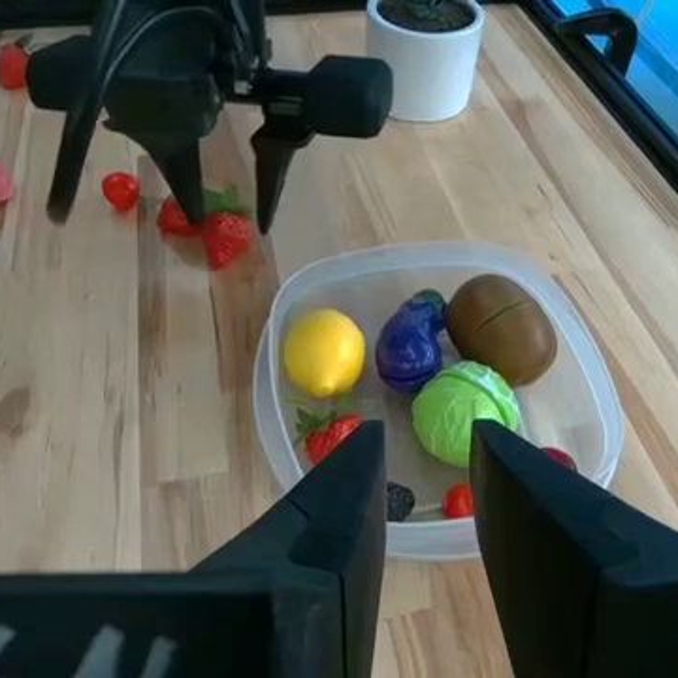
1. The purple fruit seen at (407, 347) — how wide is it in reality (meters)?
0.031 m
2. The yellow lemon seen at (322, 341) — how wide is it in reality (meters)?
0.042 m
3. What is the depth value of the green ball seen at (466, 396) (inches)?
11.6 in
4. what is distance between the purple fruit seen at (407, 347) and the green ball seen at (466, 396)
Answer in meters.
0.042 m
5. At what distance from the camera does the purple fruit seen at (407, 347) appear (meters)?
0.317 m
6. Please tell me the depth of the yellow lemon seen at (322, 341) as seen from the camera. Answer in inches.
12.3 in
